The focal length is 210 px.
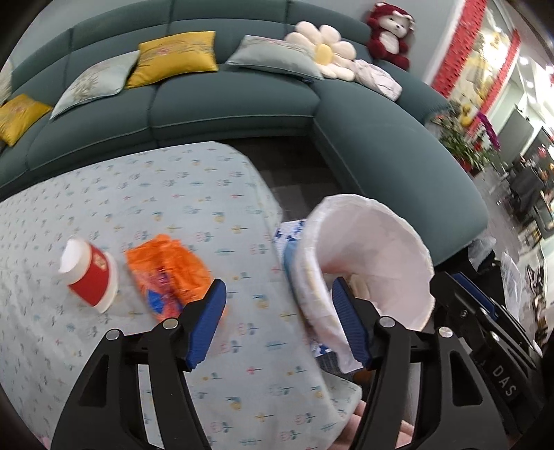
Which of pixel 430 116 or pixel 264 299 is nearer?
pixel 264 299

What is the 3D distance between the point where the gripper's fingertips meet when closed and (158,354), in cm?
8.6

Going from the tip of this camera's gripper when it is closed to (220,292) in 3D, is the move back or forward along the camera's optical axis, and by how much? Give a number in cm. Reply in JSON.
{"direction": "back", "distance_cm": 1.9}

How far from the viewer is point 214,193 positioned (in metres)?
0.332

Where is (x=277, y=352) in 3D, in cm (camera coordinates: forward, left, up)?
(21.8, 0.1, -14.8)

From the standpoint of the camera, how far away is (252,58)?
721mm

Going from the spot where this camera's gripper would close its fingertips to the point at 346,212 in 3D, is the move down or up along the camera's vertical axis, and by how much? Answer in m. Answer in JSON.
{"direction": "up", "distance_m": 0.056}

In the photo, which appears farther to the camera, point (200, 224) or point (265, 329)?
point (200, 224)

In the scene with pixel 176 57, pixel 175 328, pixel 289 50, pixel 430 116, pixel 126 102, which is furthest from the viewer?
pixel 430 116

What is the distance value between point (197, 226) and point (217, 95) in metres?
0.629

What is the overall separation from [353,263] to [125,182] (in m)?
0.505

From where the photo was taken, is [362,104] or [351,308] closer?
[351,308]

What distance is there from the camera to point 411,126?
0.788 m

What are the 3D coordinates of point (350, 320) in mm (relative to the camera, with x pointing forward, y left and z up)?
(87, -34, -44)

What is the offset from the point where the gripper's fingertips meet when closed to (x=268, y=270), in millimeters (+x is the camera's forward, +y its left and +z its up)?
(145, 12, -24)

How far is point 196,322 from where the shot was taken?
78 mm

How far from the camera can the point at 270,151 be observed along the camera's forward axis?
1.108 metres

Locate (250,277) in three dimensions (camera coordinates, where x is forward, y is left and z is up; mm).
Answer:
(266, 35, -67)

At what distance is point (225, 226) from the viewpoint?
301 millimetres

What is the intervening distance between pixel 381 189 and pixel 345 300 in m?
0.560

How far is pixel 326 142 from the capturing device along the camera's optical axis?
773 mm

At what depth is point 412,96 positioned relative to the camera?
1.007 metres

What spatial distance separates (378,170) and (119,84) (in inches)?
42.19

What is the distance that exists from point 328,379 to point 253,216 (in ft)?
1.050

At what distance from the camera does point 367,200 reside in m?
0.342

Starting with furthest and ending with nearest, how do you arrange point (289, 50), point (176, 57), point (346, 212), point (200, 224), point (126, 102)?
point (289, 50) → point (176, 57) → point (126, 102) → point (346, 212) → point (200, 224)

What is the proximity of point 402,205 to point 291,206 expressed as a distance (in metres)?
0.503
